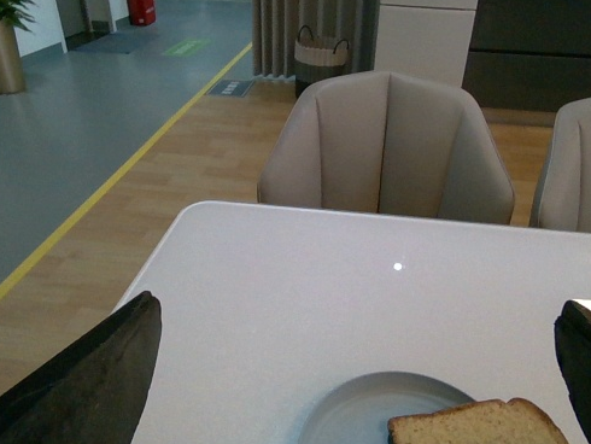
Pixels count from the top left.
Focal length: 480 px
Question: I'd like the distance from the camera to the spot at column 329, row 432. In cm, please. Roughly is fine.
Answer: It's 46 cm away.

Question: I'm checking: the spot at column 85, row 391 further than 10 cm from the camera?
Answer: no

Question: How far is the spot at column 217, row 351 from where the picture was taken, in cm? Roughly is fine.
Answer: It's 56 cm away.

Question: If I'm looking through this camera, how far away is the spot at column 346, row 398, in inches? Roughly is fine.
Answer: 19 in, roughly.

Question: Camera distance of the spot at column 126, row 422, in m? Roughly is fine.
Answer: It's 0.09 m away.

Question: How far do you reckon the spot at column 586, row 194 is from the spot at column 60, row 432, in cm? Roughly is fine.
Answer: Close to 97 cm.

